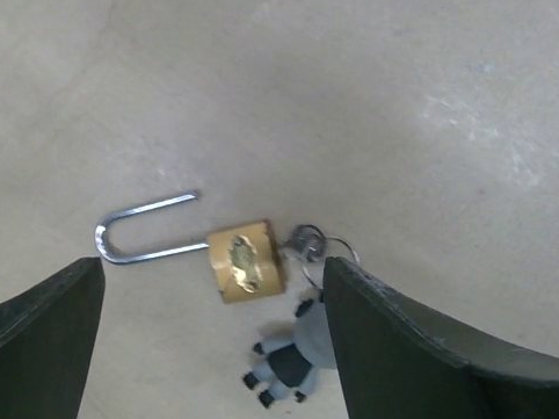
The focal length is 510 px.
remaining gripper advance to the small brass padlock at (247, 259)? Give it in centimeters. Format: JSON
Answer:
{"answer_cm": 3.4}
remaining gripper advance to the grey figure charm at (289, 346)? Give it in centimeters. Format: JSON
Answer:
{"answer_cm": 0.8}
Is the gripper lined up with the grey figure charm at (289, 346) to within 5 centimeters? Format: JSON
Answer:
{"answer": false}
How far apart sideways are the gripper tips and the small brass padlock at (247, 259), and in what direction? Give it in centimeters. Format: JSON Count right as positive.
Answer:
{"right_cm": 1.4}
